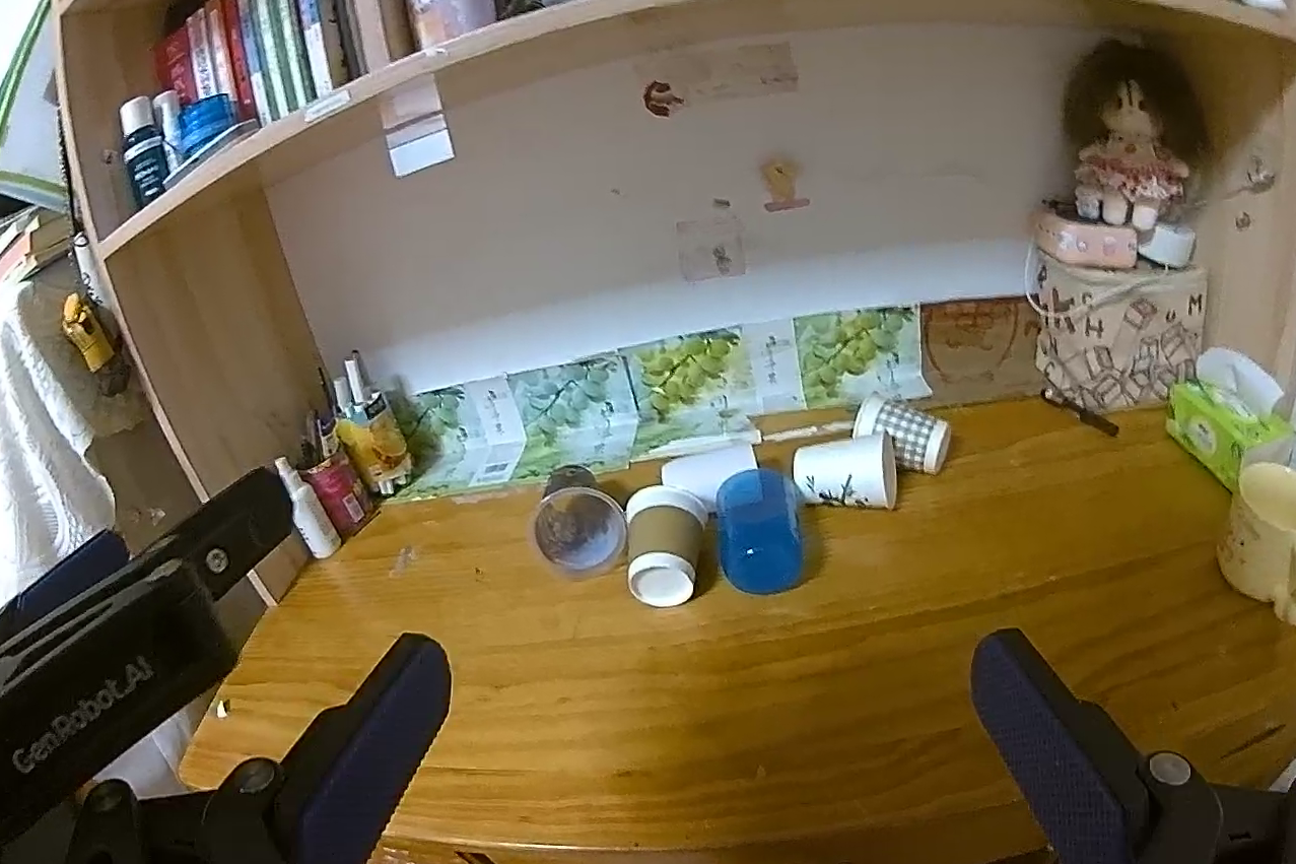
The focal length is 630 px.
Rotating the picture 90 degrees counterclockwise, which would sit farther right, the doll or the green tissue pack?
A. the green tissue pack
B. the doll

A

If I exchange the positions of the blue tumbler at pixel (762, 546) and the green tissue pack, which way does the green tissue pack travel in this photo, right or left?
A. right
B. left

B

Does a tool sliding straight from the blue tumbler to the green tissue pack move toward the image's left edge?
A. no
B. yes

A

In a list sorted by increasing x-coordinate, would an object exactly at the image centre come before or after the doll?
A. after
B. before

B

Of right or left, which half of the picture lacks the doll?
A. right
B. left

B

